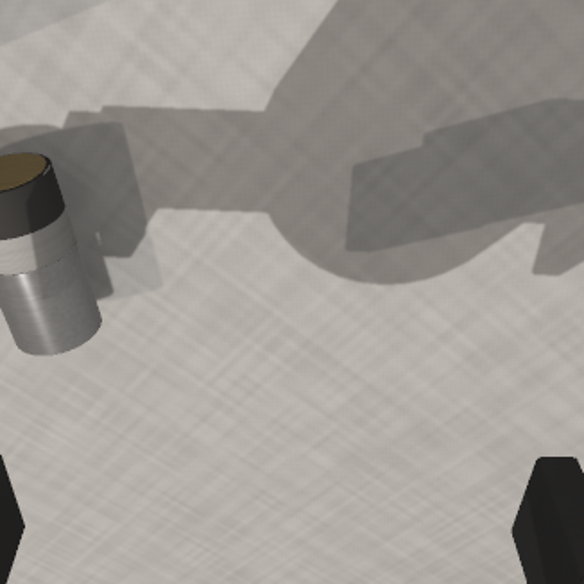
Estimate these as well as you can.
How far is the battery at (29, 251) from me, looking through this camera?
A: 18.5 cm
B: 42.8 cm
C: 12.2 cm
D: 28.2 cm
A
I need the actual distance from the battery at (29, 251) to pixel (489, 67), not the on-screen one.
A: 5.7 cm
B: 8.4 cm
C: 12.3 cm
C
So how far away from us is pixel (489, 67) in this picture?
A: 8.6 cm
B: 38.9 cm
C: 18.3 cm
C
Which is further off, pixel (205, 479) or pixel (120, 335)?
A: pixel (120, 335)
B: pixel (205, 479)
B
If you stretched a string from pixel (278, 545) straight to pixel (210, 271), how long would it be?
A: 28.2 cm
B: 13.2 cm
B
Compute the depth of pixel (11, 280) in camera coordinates.
A: 3.2 cm
B: 10.4 cm
C: 18.9 cm
D: 5.8 cm
C
Is it pixel (278, 545) or pixel (210, 271) that's farther from the camera?
A: pixel (278, 545)
B: pixel (210, 271)
A
Any idea how far pixel (11, 280) is from pixel (205, 479)?
A: 37.7 cm
B: 11.5 cm
C: 68.4 cm
D: 20.8 cm
B
